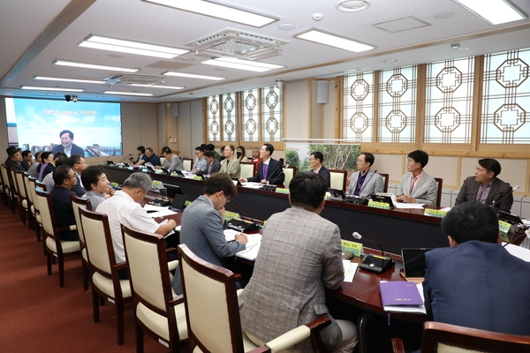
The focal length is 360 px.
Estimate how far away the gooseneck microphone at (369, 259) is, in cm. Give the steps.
Edge pixels: (352, 233), (385, 270)
True span across the line of sight ≈ 27.4 cm
Span in pixels = √((385 − 352)² + (270 − 233)²) = 50 px
Distance from the camera = focal length × true span ÷ span in pixels = 360 × 27.4 ÷ 50 = 197.3 cm
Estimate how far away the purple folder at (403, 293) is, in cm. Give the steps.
Edge pixels: (380, 294), (419, 293)
True span across the line of sight ≈ 17.2 cm
Span in pixels = √((419 − 380)² + (294 − 293)²) = 39 px
Distance from the camera = focal length × true span ÷ span in pixels = 360 × 17.2 ÷ 39 = 158.8 cm
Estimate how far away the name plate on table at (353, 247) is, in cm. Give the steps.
Edge pixels: (341, 246), (363, 250)
True span across the line of sight ≈ 13.7 cm
Span in pixels = √((363 − 341)² + (250 − 246)²) = 22 px
Distance from the camera = focal length × true span ÷ span in pixels = 360 × 13.7 ÷ 22 = 224.2 cm
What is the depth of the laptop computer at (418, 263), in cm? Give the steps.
Edge pixels: (401, 249), (431, 249)
True span across the line of sight ≈ 15.4 cm
Span in pixels = 431 − 401 = 30 px
Distance from the camera = focal length × true span ÷ span in pixels = 360 × 15.4 ÷ 30 = 184.8 cm
